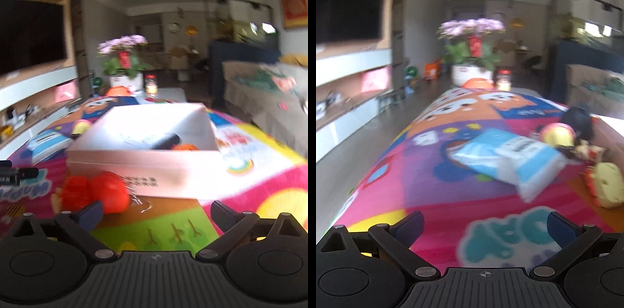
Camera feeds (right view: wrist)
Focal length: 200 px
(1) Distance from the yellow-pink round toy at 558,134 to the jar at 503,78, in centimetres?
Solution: 107
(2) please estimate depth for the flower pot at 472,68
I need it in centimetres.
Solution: 114
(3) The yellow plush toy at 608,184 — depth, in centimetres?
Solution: 19
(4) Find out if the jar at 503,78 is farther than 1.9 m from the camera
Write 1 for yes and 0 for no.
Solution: 0
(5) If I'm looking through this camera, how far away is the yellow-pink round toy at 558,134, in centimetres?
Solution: 27
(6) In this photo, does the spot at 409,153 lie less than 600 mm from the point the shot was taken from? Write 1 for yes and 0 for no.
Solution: 1
